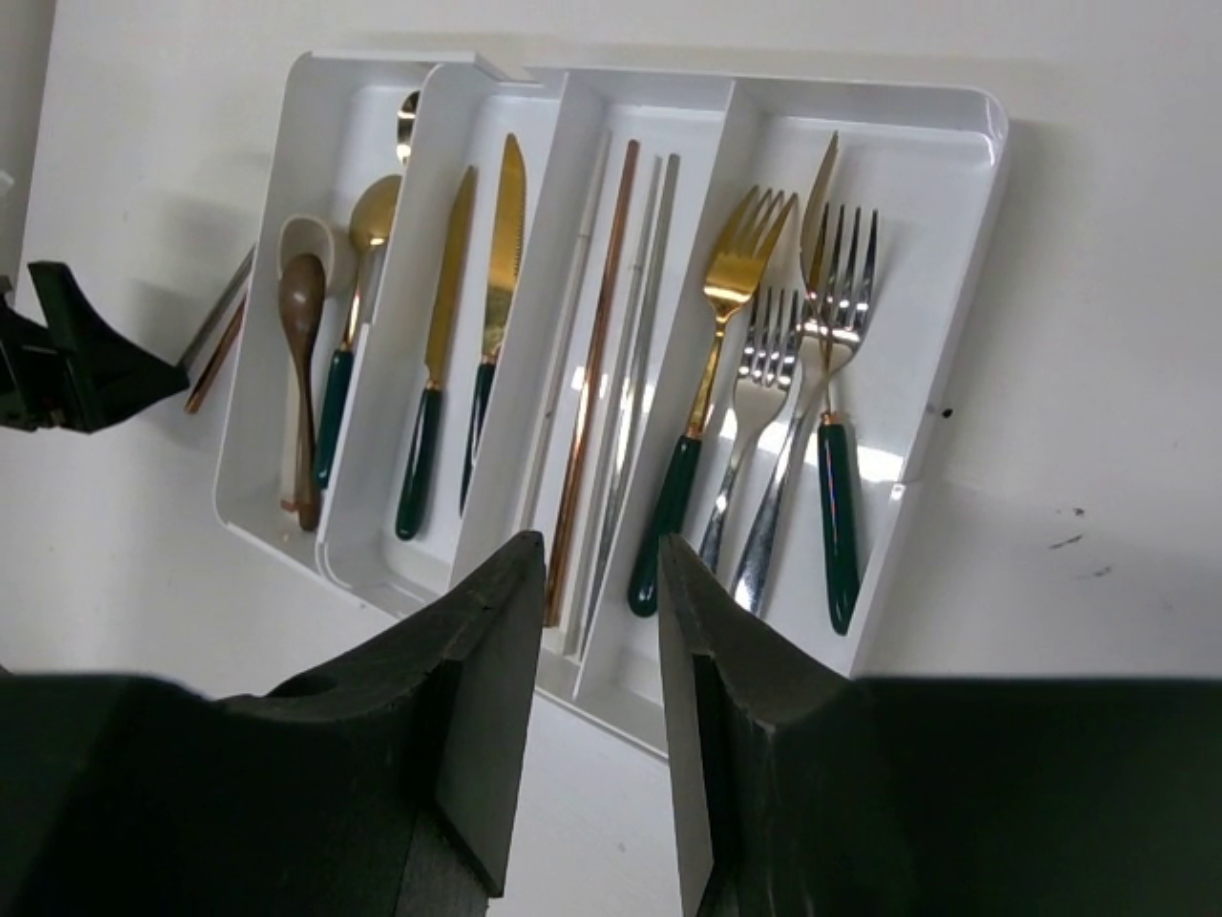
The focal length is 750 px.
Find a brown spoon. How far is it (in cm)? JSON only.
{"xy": [302, 285], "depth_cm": 41.0}
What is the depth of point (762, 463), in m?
0.310
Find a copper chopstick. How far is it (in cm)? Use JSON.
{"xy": [566, 516], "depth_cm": 35.5}
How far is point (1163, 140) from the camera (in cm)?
24.9
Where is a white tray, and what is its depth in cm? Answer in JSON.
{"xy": [923, 148], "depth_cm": 28.2}
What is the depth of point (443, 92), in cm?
36.5
